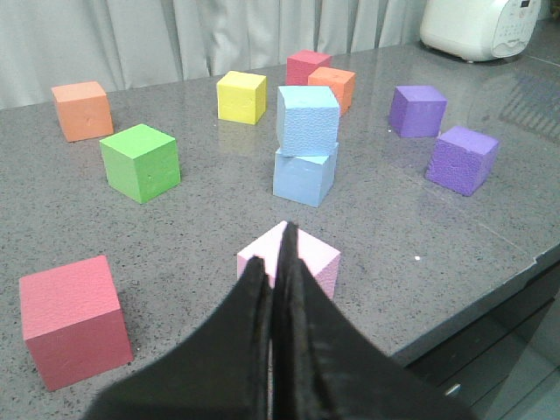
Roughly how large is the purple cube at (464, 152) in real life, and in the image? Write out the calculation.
Real size ≈ 7.9 cm
Edge pixels: (452, 189), (472, 130)
Size in pixels = √((472 − 452)² + (189 − 130)²) = 62 px
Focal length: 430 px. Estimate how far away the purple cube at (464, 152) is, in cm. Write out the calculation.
Distance = focal length × real size ÷ size in pixels = 430 × 7.9 ÷ 62 = 54.8 cm
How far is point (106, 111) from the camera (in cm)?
60.6
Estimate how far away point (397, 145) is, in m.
0.642
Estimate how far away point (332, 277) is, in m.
0.365
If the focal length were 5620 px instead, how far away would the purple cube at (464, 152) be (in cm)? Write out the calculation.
Distance = focal length × real size ÷ size in pixels = 5620 × 7.9 ÷ 62 = 716.1 cm
